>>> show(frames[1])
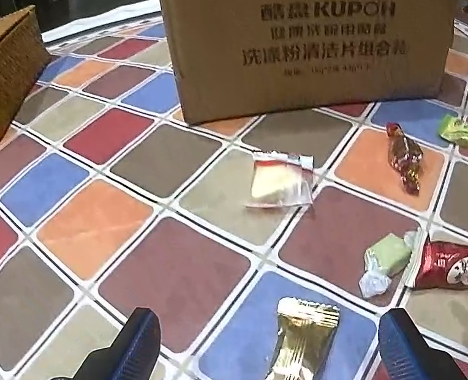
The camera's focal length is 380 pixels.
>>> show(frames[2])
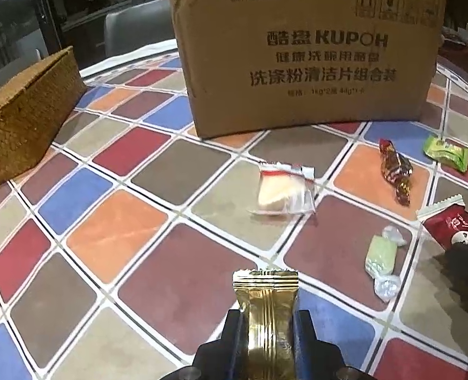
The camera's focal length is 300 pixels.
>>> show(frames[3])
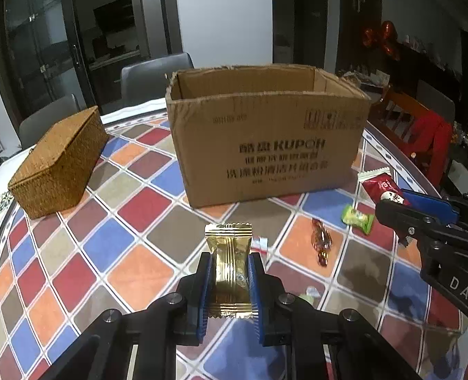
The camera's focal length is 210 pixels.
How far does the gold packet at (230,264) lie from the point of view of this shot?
About 4.5 inches from the camera.
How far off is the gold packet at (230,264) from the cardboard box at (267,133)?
Somewhere around 5.8 inches.
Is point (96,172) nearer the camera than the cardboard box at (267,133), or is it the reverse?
The cardboard box at (267,133) is in front.
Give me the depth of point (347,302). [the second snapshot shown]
5.6 inches from the camera.
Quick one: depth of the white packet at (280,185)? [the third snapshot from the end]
9.1 inches, roughly.
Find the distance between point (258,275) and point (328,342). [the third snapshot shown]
1.8 inches or so.
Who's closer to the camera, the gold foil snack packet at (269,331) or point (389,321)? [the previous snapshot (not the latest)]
That's the gold foil snack packet at (269,331).
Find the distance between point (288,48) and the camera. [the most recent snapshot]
About 113.3 inches.
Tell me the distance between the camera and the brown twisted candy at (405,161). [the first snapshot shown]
Somewhere near 9.0 inches.
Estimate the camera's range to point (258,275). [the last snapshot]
Looks like 3.7 inches.
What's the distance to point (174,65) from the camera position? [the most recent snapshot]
About 35.5 inches from the camera.
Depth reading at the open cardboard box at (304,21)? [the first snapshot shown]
Close to 9.8 inches.
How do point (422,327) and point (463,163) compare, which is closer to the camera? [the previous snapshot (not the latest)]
Pretty sure it's point (422,327).
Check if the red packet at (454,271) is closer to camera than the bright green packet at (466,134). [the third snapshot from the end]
Yes.
